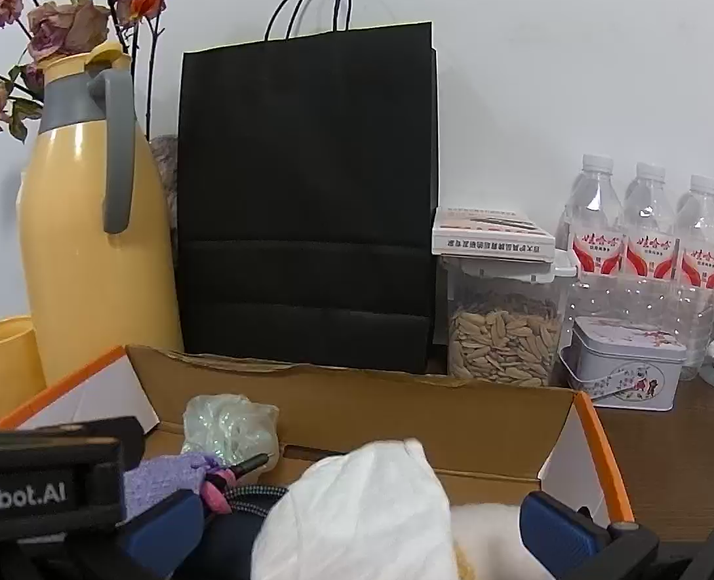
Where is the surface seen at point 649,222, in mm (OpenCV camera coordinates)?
(302, -83, 443)

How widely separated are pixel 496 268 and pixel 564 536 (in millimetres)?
302

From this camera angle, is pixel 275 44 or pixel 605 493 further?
pixel 275 44

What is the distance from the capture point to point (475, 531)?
18.1 centimetres

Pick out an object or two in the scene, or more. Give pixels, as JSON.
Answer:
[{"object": "braided dark cable", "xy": [244, 497]}]

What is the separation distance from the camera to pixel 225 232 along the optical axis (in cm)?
46.8

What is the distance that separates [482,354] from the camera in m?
0.42

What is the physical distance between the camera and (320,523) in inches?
6.64

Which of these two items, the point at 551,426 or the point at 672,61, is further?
the point at 672,61

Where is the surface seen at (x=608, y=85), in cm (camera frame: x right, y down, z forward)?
(26.7, -23.5, 44.8)

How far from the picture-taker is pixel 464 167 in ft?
1.67

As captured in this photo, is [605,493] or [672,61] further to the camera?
[672,61]

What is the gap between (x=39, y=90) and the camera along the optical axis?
1.433 feet

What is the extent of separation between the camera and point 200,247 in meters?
0.47

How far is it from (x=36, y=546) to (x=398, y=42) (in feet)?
1.37

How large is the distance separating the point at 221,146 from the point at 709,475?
514mm

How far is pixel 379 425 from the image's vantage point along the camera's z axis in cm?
30.5

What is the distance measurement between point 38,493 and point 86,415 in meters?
0.25
